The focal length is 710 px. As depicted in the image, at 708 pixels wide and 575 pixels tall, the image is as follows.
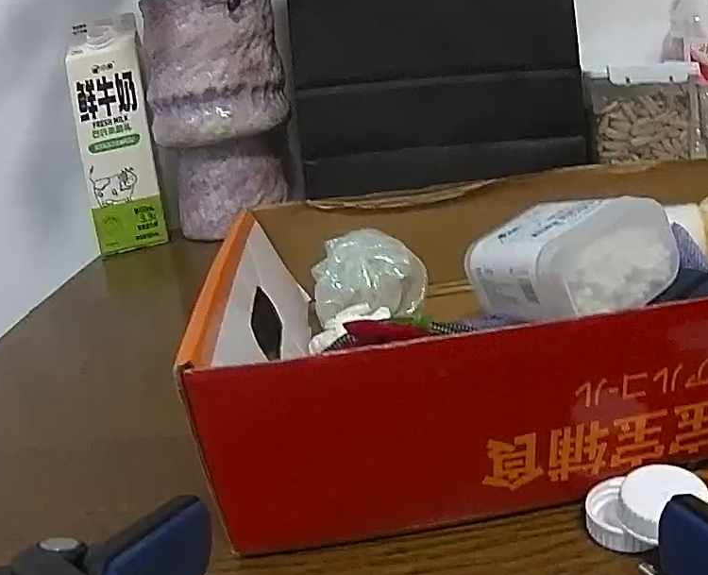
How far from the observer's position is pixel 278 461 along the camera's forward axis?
0.212m

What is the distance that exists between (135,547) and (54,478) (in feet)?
0.692

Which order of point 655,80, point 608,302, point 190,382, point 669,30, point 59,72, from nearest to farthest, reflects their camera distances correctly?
1. point 190,382
2. point 608,302
3. point 655,80
4. point 669,30
5. point 59,72

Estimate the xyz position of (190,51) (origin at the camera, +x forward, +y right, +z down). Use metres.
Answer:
(0.600, -0.150, -0.212)

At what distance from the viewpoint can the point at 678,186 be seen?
42.3 cm

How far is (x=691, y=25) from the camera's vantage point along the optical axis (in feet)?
2.059

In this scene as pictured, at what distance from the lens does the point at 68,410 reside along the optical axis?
14.25 inches

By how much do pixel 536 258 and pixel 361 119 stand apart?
1.207 feet

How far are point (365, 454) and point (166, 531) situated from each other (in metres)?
0.096

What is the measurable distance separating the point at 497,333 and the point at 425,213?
233 millimetres

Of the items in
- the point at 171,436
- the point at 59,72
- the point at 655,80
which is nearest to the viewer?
the point at 171,436

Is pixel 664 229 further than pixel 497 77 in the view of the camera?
No

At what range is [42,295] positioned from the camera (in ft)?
2.716

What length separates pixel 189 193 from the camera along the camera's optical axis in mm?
668

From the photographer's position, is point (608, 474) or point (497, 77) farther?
point (497, 77)

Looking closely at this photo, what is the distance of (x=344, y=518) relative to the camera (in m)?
0.222

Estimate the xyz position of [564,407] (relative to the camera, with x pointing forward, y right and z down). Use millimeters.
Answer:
(211, 65, 37)

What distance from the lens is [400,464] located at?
0.704 ft

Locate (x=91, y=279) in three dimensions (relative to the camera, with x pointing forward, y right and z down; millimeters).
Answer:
(612, -240, -9)

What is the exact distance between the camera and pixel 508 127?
61.1 centimetres

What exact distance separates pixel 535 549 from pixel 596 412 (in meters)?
0.049

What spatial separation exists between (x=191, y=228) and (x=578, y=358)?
531 millimetres
